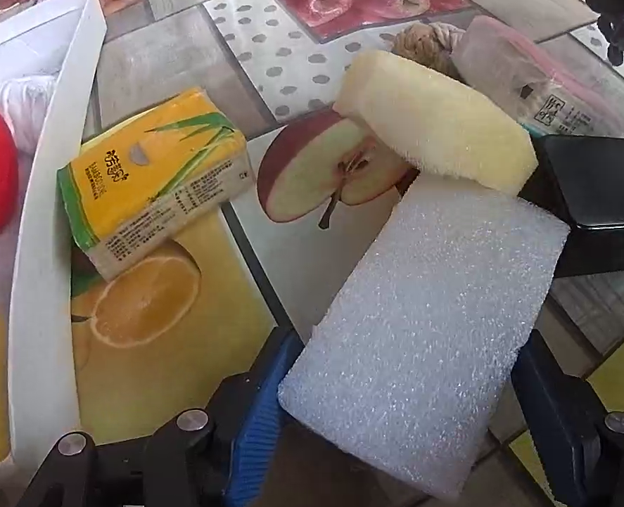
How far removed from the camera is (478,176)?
0.377 feet

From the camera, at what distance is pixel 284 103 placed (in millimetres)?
205

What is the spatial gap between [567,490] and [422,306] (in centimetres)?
5.8

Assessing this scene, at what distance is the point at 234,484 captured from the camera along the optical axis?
71 millimetres

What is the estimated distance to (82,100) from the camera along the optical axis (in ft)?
0.69

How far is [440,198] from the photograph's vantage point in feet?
0.39

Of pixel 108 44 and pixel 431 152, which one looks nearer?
pixel 431 152

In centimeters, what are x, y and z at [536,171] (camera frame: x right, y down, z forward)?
(7.5, -2.8, 13.1)

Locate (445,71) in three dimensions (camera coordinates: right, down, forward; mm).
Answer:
(57, -81, 173)

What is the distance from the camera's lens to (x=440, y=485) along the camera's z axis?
0.287ft

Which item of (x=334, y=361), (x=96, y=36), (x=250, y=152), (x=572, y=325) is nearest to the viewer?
(x=334, y=361)

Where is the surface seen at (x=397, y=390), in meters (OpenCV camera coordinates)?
(0.019, 0.032, 0.097)

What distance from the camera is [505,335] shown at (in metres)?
0.10

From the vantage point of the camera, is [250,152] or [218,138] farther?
[250,152]

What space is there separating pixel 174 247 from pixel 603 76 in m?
0.26

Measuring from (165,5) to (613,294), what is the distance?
1.128 feet

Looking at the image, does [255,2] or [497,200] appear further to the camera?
[255,2]

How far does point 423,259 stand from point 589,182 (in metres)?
0.07

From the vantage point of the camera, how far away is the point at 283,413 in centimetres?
10.4

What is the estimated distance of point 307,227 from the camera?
166 millimetres

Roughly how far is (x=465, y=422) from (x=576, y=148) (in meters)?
0.10

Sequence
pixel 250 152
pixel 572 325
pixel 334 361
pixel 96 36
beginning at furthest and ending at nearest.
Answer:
pixel 96 36, pixel 250 152, pixel 572 325, pixel 334 361

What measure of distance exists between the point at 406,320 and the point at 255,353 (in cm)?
5.9
